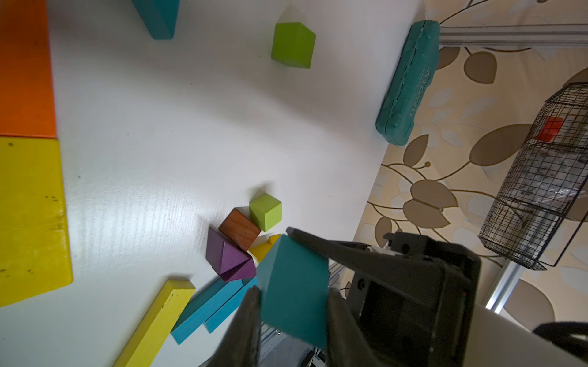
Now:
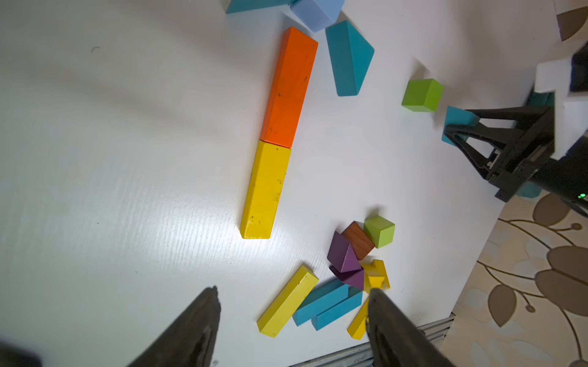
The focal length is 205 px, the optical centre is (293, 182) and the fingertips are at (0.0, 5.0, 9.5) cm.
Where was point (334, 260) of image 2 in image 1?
[213, 260]
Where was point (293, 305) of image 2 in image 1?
[164, 329]
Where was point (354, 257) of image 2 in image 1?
[236, 251]
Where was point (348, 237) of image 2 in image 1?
[228, 229]
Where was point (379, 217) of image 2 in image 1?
[266, 195]
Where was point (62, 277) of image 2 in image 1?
out of view
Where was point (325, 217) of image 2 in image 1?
[188, 216]
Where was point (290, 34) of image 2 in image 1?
out of view
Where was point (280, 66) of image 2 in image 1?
out of view
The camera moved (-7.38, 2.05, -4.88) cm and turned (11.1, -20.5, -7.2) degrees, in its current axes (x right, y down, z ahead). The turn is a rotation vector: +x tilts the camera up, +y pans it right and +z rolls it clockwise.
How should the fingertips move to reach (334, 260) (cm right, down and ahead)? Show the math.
In image 1: (213, 260)
Lens distortion: small
Corrected for the turn = (213, 260) rotated by (-11.1, 20.5, 7.2) degrees = (275, 295)
Parallax in x = 275 - 334 = -59 px
Pixels from centre = 275 - 293 = -18 px
Depth = (focal length × move right - pixels from centre × move ahead) / parallax = (205 × (-7.38) - (-18) × (-4.88)) / (-59) = (-1512.9 - 87.84) / (-59) = -1600.74 / (-59) = 27.1 cm
Right of the camera ≈ 5.4 cm
Down from the camera ≈ 9.6 cm
From the fingertips = (right, down, depth) - fingertips = (5.4, 9.6, 27.1) - (0.0, 5.0, 9.5) = (5.4, 4.6, 17.6) cm
Would the fingertips close on that exact spot? no
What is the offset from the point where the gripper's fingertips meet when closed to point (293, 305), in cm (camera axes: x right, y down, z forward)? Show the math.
In image 1: (164, 329)
Lens distortion: small
Corrected for the turn = (164, 329) rotated by (-11.1, 20.5, 7.2) degrees = (221, 353)
Parallax in x = 221 - 293 = -72 px
Pixels from centre = 221 - 293 = -72 px
Depth = (focal length × move right - pixels from centre × move ahead) / parallax = (205 × (-7.38) - (-72) × (-4.88)) / (-72) = (-1512.9 - 351.36) / (-72) = -1864.26 / (-72) = 25.9 cm
Right of the camera ≈ 0.1 cm
Down from the camera ≈ 14.6 cm
From the fingertips = (right, down, depth) - fingertips = (0.1, 14.6, 25.9) - (0.0, 5.0, 9.5) = (0.1, 9.6, 16.4) cm
Would the fingertips close on that exact spot? no
